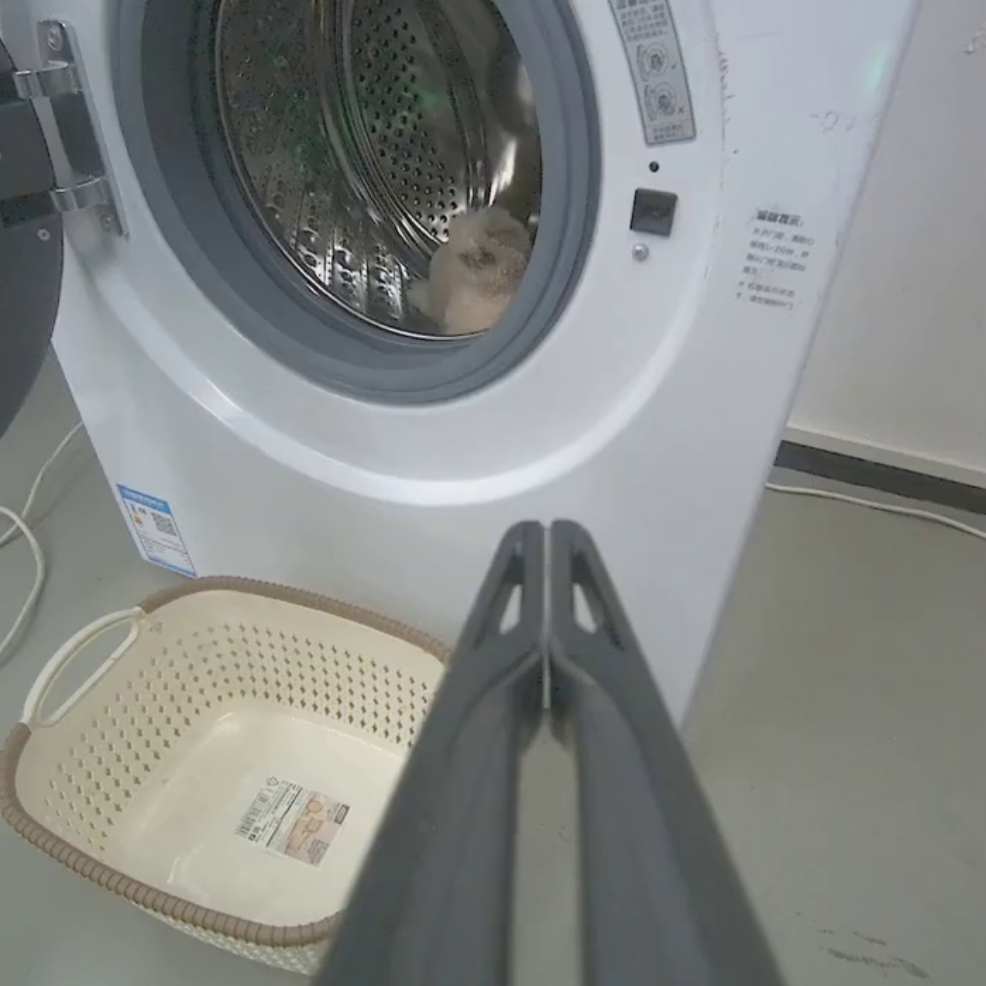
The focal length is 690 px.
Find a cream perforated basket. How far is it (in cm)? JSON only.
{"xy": [198, 780], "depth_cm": 60.3}
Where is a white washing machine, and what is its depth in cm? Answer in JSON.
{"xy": [373, 385], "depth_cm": 51.5}
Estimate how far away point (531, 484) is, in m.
0.49
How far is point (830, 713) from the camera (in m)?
0.69
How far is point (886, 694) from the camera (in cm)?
71.2
